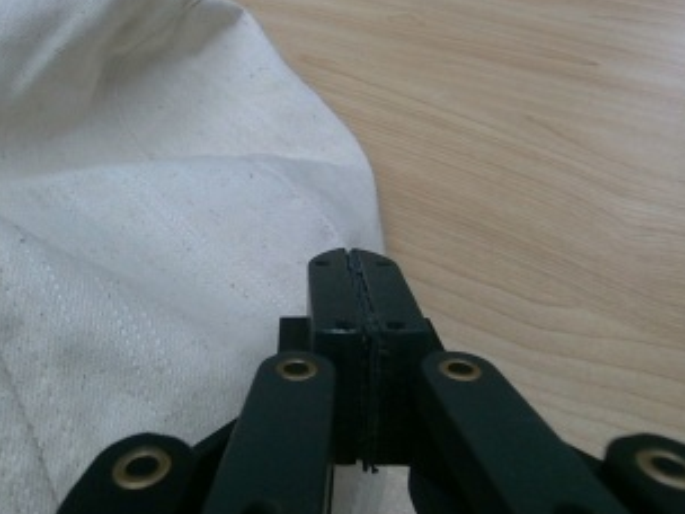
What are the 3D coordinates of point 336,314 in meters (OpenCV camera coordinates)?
(-0.001, 0.010, 0.085)

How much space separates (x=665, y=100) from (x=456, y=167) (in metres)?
0.12

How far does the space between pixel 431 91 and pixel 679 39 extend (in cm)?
14.9

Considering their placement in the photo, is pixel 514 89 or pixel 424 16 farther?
pixel 424 16

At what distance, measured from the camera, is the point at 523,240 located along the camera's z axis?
0.19m

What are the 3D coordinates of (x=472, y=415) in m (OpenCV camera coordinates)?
(0.016, 0.020, 0.062)

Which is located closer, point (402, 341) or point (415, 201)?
point (402, 341)

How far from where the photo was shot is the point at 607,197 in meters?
0.21

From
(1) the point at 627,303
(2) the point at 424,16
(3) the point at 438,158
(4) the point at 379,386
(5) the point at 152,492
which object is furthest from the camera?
(2) the point at 424,16

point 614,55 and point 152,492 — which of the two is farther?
point 614,55

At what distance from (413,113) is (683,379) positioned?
5.83 inches

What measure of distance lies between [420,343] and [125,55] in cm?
16.6

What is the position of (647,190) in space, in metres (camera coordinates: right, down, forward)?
(0.126, -0.028, 0.212)

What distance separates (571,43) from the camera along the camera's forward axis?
27.3 centimetres

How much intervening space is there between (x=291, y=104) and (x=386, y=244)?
0.07m

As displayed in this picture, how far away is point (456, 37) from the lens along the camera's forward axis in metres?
0.27

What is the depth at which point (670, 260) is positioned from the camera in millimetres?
192

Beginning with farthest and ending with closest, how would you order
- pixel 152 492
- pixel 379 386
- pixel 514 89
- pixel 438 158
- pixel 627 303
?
pixel 514 89, pixel 438 158, pixel 627 303, pixel 379 386, pixel 152 492

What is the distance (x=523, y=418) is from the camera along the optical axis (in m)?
0.06

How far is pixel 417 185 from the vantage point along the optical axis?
0.21m

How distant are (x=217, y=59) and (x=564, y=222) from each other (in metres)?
0.15

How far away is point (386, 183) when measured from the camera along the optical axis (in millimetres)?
206

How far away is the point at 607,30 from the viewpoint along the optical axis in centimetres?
28.2
